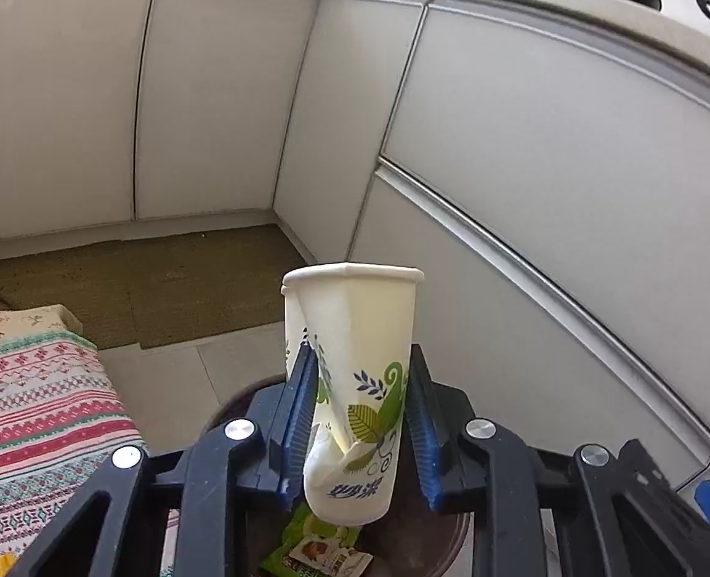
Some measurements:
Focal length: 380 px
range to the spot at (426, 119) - 0.56 m.
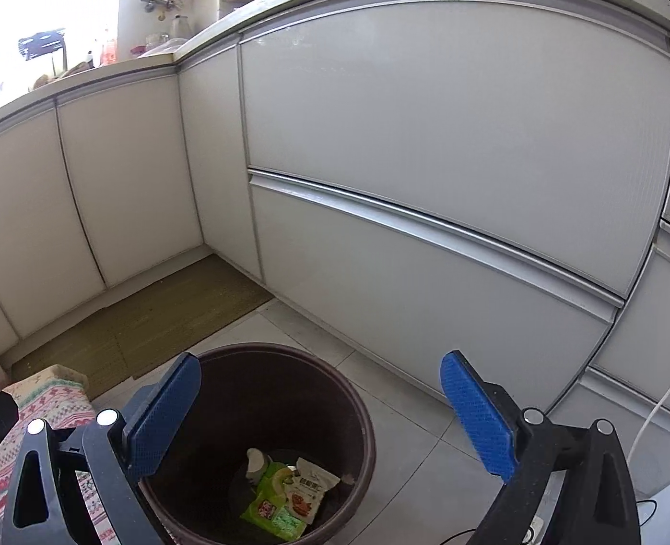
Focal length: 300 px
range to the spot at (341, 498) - 0.37 m.
